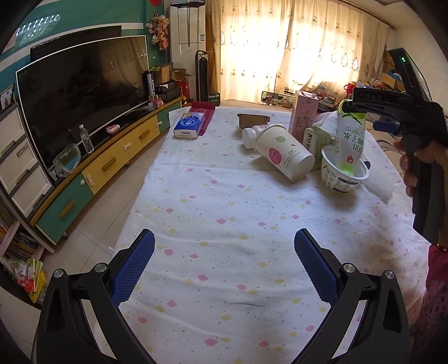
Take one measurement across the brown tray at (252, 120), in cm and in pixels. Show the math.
Real span ~ 6.3 cm
Opposite edges: (238, 121), (269, 121)
Span in the image = 269 - 238 = 31 px
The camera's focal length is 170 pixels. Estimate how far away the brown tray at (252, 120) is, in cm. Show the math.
Depth = focal length * real span / span in the image = 170 * 6.3 / 31 = 34.5 cm
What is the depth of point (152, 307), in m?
0.128
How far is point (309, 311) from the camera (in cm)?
12.2
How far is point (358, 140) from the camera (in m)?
0.201
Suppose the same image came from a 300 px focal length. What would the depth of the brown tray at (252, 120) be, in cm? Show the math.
Depth = focal length * real span / span in the image = 300 * 6.3 / 31 = 61.0 cm
